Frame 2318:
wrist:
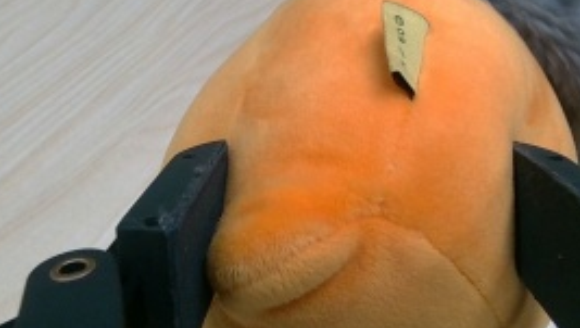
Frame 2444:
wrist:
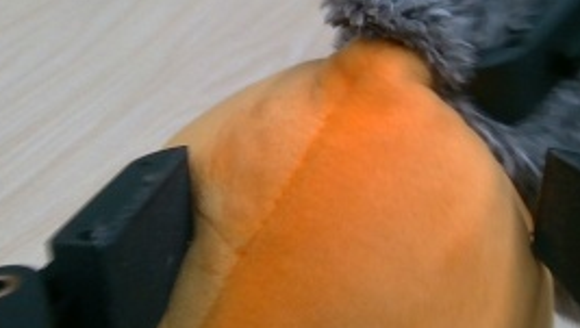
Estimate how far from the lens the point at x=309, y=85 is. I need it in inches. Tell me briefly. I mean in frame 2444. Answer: Somewhere near 3.6 in.
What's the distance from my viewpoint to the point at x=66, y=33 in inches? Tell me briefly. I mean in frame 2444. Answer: Maybe 12.3 in.
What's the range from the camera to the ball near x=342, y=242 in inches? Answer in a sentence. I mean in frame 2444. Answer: The ball near x=342, y=242 sits about 3.2 in away.
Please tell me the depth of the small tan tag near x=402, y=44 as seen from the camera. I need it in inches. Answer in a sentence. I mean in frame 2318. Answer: The small tan tag near x=402, y=44 sits about 3.4 in away.
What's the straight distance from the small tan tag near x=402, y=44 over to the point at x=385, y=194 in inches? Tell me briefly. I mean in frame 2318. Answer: roughly 1.1 in
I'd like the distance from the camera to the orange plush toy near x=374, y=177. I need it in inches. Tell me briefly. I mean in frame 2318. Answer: Depth: 3.1 in.
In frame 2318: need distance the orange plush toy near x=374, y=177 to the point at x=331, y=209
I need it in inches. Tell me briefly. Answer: approx 0.4 in
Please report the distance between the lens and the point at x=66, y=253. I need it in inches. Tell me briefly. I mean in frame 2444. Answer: Looks like 2.6 in.
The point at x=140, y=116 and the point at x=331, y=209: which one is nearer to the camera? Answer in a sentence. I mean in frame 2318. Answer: Pretty sure it's the point at x=331, y=209.
